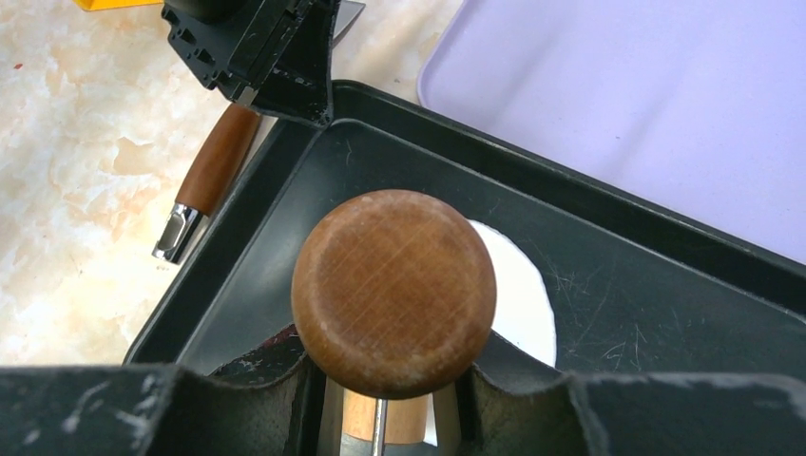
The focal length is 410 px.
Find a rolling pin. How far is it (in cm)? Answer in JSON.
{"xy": [393, 282], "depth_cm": 7.0}
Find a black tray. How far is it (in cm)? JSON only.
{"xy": [679, 299], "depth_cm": 21.9}
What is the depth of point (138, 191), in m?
0.290
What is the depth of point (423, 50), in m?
0.286
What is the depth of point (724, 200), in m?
0.229
